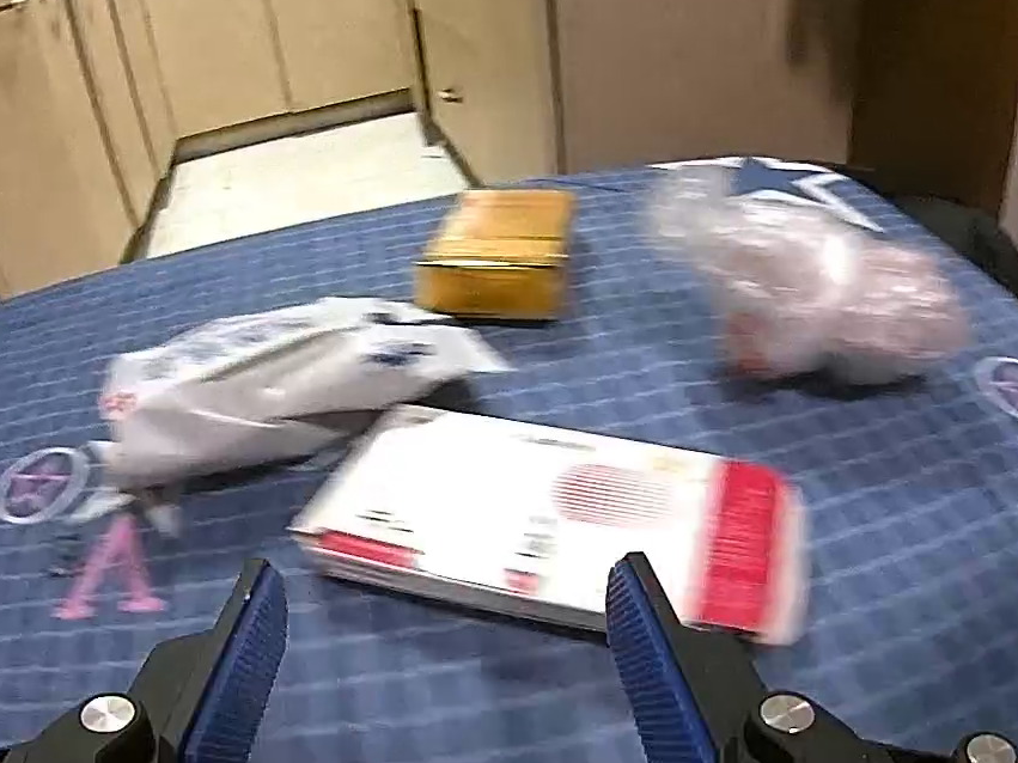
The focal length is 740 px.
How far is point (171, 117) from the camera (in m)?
2.193
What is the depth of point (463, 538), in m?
0.186
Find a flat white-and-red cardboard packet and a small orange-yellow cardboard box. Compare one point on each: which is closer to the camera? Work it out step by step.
Flat white-and-red cardboard packet: pixel (552, 524), depth ≈ 18.5 cm
Small orange-yellow cardboard box: pixel (498, 256), depth ≈ 28.4 cm
Comparison: 18.5 < 28.4
Answer: flat white-and-red cardboard packet
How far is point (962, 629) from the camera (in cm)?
15.1
